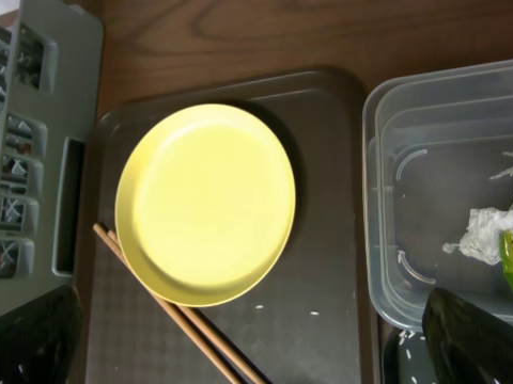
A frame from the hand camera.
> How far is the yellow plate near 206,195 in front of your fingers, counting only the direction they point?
230 mm forward.
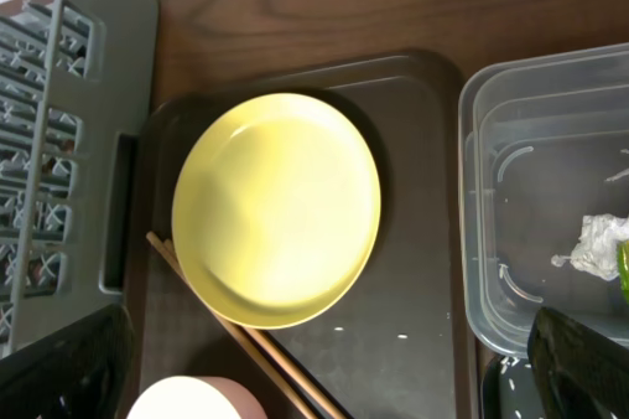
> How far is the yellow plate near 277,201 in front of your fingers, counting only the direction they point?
230 mm forward.
